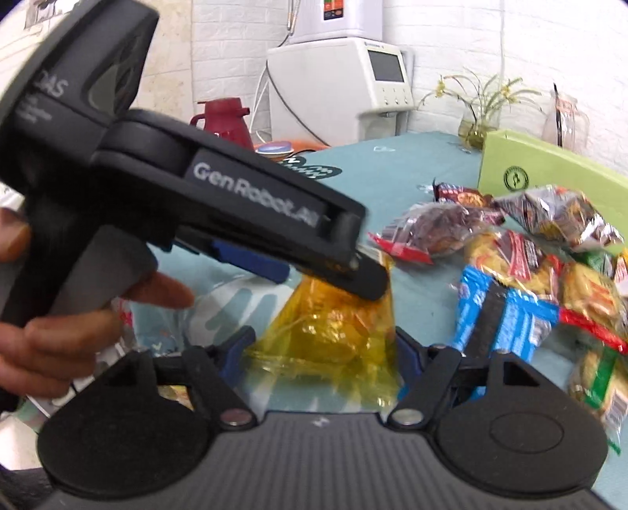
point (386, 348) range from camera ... 12.2 cm
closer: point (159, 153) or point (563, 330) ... point (159, 153)
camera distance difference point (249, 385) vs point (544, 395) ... 9.2 cm
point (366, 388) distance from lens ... 12.4 cm
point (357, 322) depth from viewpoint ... 12.5 cm
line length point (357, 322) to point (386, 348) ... 1.7 cm
